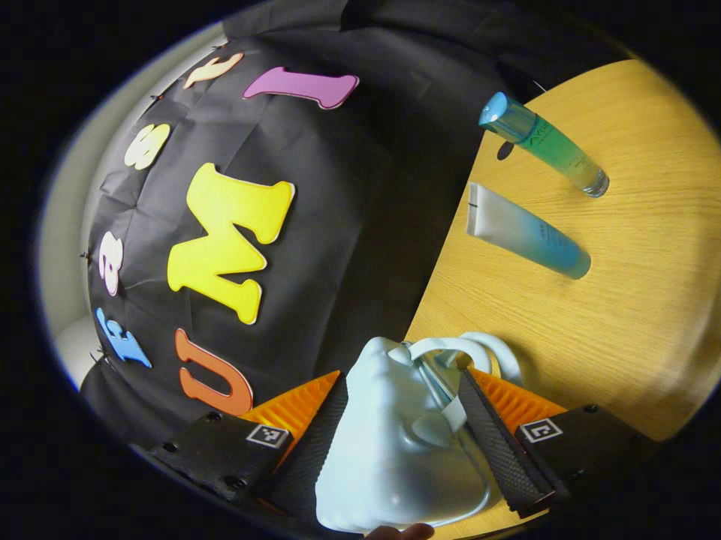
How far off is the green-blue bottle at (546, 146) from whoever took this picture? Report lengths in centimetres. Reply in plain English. Maybe 12.2 cm.
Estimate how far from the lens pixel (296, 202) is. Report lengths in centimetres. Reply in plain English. The depth is 46.9 cm.
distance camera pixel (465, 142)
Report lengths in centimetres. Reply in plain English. 46.5 cm or so.
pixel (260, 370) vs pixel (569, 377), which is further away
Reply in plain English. Pixel (260, 370), by depth.
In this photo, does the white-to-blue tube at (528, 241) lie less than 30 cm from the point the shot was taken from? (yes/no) yes
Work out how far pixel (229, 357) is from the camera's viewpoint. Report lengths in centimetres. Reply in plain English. The depth is 53.0 cm.
